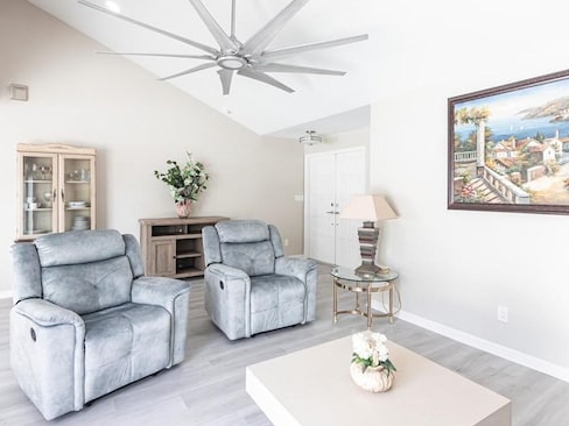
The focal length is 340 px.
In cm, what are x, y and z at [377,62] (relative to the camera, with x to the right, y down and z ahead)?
(87, -141, 310)

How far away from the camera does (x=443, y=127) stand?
9.80 feet

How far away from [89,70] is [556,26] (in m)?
5.07

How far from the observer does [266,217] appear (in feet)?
20.2

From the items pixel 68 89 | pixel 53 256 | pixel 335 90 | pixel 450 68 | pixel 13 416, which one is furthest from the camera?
pixel 68 89

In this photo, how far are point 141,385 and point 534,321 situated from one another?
2817 millimetres

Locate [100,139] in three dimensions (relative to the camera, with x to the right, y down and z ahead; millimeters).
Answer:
(-2516, -1022, 4688)

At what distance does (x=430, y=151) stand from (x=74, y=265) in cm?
311

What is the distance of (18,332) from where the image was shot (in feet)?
6.95

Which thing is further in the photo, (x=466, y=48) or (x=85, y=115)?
(x=85, y=115)

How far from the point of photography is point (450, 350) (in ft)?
9.06

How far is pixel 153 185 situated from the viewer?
16.8 feet

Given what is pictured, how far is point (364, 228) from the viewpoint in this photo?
3344 millimetres

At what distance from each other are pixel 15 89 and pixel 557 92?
5.47 metres

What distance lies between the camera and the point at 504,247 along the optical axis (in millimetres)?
2624

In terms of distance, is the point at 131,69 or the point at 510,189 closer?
the point at 510,189

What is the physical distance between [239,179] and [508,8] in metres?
4.40

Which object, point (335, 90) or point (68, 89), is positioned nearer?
point (335, 90)

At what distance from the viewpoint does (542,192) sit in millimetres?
2353

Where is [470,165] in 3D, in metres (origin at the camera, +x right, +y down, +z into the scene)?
(1.57, -0.40, 2.79)

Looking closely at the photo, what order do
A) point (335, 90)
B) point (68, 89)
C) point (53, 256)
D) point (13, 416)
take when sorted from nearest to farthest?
point (13, 416) → point (53, 256) → point (335, 90) → point (68, 89)

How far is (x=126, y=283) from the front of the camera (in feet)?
8.59

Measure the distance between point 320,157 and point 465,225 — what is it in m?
3.58
